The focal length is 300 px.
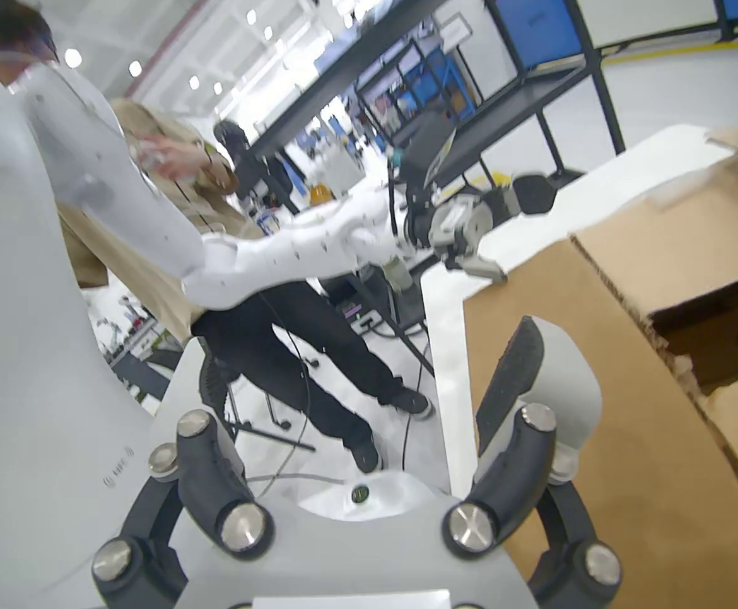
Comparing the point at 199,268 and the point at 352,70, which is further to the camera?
the point at 352,70

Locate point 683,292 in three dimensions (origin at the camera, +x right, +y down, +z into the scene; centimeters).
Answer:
(20.7, -0.7, 18.9)

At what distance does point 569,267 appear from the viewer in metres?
0.26

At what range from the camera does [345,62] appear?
2.100ft

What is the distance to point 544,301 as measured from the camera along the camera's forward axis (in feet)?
0.83

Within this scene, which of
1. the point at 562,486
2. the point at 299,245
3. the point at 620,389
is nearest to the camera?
the point at 562,486

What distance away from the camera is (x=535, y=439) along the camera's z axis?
7.0 cm

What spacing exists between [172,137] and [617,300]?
3.309 feet

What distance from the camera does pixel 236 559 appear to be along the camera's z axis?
0.05 meters

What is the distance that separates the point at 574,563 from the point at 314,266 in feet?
1.58

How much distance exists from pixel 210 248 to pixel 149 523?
1.770ft

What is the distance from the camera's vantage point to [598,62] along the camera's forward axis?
58.8 centimetres

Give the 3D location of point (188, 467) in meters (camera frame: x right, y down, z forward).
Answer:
(-0.041, 0.037, 0.069)

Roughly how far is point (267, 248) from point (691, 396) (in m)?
0.52

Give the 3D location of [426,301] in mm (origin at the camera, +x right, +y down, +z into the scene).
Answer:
(113, -2, 642)

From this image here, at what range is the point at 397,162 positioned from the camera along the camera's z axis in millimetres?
314

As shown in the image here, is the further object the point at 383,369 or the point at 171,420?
the point at 383,369

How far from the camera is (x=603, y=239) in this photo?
0.26 m

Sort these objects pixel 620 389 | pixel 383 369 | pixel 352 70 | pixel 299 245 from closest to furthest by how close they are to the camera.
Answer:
pixel 620 389, pixel 299 245, pixel 352 70, pixel 383 369

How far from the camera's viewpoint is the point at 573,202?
57.8 centimetres

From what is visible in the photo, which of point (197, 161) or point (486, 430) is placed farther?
point (197, 161)

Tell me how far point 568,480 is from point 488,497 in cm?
3.0

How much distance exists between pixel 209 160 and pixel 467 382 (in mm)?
800
